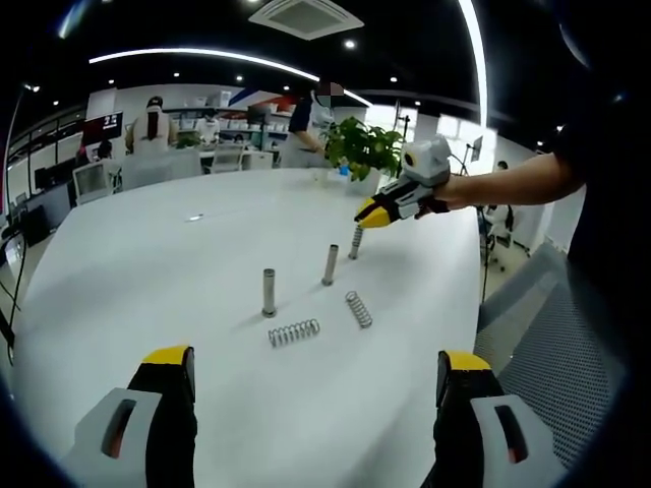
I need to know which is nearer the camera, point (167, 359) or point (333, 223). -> The nearer one is point (167, 359).
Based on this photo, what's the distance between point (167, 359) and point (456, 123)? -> I get 5.783 m.
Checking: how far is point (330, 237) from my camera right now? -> Around 0.443 m.
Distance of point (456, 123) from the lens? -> 3.733 m from the camera.
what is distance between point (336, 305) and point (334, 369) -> I'd say 0.093 m.
